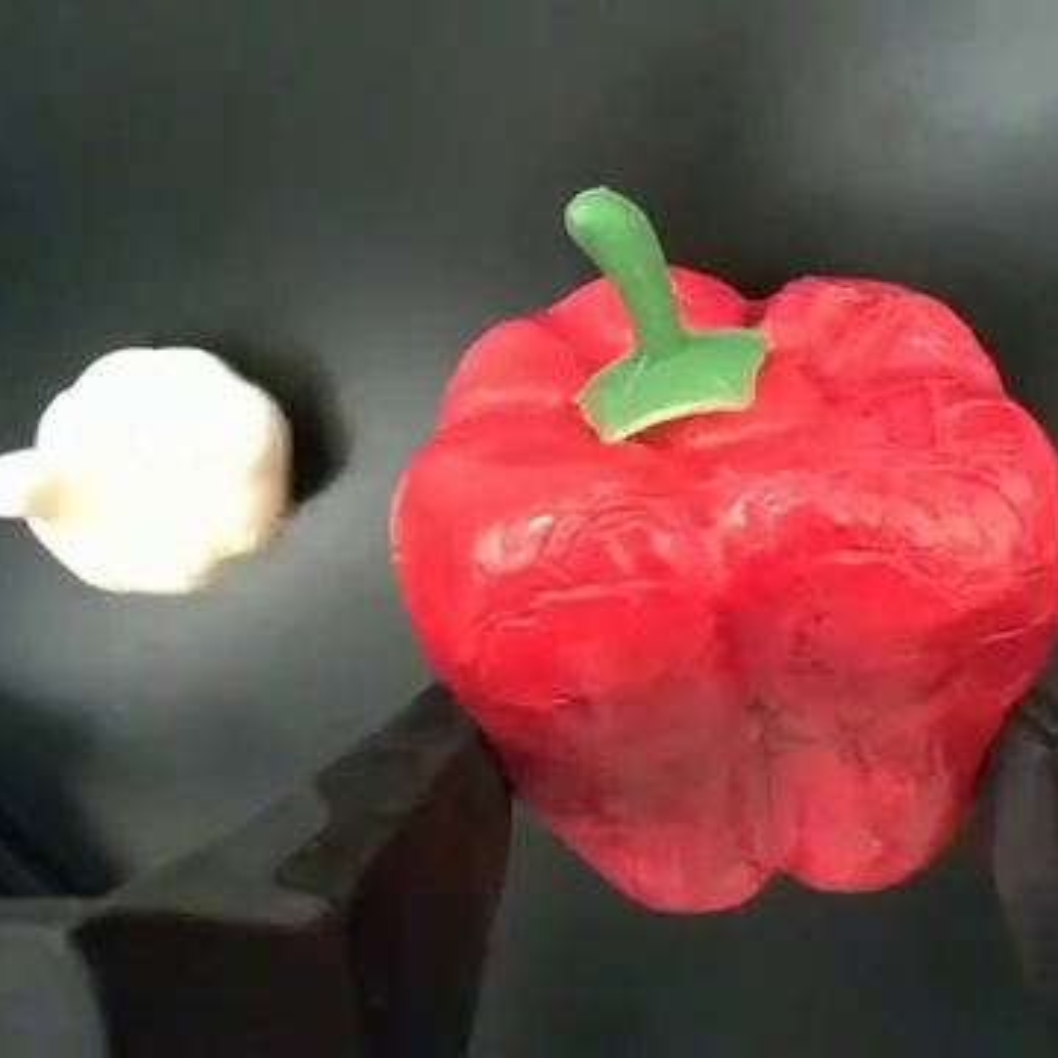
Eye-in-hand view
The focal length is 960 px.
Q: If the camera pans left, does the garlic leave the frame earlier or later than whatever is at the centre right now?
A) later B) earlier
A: A
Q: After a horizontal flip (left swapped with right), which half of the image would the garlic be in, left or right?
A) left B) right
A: B
